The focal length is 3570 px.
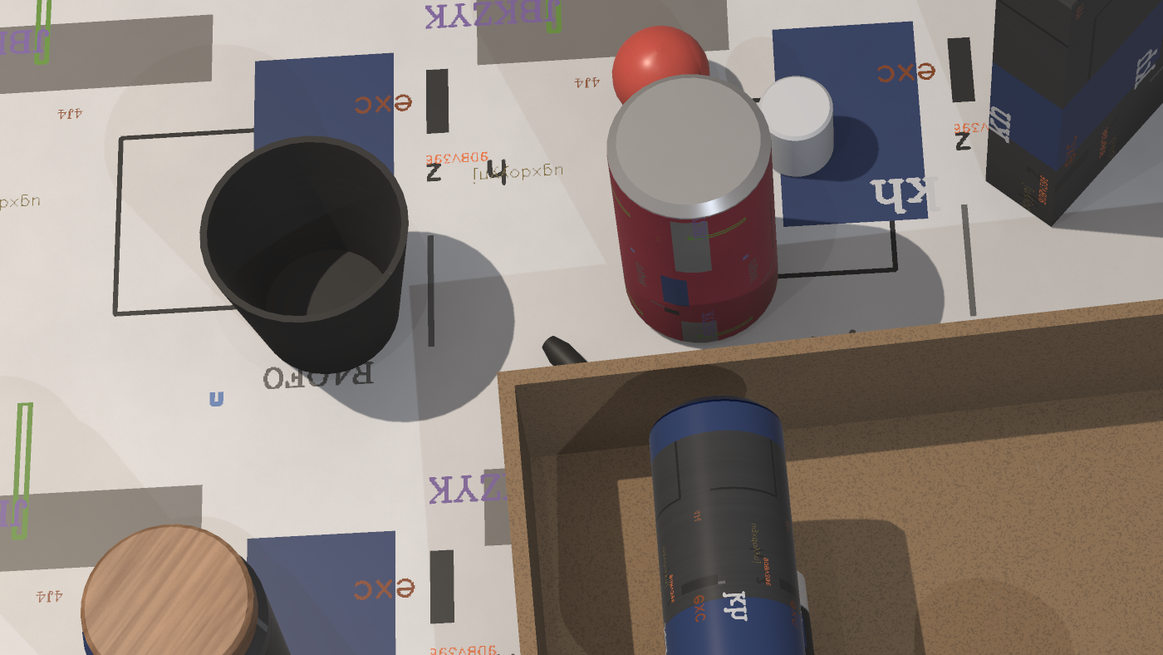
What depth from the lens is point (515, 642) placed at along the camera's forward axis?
1468 millimetres

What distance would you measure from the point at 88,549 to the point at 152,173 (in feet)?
0.590

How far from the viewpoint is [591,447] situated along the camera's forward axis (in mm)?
1497

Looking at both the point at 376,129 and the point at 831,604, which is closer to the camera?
the point at 831,604

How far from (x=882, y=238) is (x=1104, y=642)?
207 millimetres

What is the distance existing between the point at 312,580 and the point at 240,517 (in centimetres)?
4.3

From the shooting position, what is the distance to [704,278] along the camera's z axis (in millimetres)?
1463

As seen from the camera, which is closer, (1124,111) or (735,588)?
(735,588)

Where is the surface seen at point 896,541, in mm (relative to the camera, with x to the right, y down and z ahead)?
(130, 88, 1472)

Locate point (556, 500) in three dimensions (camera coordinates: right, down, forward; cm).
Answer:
(-1.1, 7.2, 149.1)

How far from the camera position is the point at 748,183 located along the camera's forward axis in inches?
55.81

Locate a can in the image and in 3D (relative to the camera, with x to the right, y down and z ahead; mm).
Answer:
[694,207], at (45, -48, 1414)

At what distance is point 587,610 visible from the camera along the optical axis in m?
1.469

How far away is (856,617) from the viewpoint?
1.459m

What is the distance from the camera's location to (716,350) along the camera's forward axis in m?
1.437

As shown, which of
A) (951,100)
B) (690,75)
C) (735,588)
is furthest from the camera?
(951,100)

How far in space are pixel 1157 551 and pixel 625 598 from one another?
219 millimetres

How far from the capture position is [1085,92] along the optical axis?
145.3 centimetres
